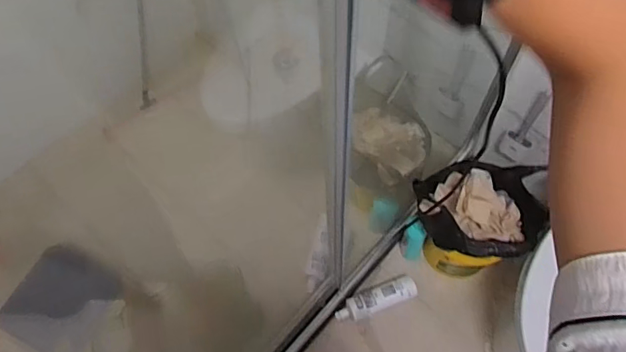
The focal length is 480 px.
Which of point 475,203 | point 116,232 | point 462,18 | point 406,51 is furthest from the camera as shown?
point 116,232

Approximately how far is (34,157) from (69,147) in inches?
4.79

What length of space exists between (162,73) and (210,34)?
0.822 ft

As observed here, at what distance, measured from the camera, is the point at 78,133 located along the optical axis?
179.2cm

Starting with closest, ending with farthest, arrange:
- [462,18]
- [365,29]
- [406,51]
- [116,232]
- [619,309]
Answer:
[619,309] < [462,18] < [365,29] < [406,51] < [116,232]

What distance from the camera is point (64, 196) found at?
1.812 metres

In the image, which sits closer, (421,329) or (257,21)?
(421,329)

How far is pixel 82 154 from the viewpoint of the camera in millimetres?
1828

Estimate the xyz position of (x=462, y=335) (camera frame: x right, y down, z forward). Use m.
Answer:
(0.490, 0.521, 1.572)

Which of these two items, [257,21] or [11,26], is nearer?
[11,26]

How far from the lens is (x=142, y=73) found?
183.6cm

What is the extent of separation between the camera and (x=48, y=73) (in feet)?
5.432

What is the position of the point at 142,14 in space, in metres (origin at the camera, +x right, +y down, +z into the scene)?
(-0.610, -0.577, 1.712)

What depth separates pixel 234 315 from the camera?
1.593 meters

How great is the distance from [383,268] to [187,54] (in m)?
1.147

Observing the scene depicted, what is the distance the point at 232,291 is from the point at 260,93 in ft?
2.943

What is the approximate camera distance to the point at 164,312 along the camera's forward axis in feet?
5.112

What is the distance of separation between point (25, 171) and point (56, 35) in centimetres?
49.8

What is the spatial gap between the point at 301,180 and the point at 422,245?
479 millimetres

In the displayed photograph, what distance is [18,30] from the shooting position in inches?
60.23

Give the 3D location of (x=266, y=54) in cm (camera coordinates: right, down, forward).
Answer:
(-19.7, -51.8, 204.1)

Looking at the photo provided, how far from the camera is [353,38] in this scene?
4.931ft

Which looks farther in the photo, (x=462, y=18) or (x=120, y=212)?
(x=120, y=212)
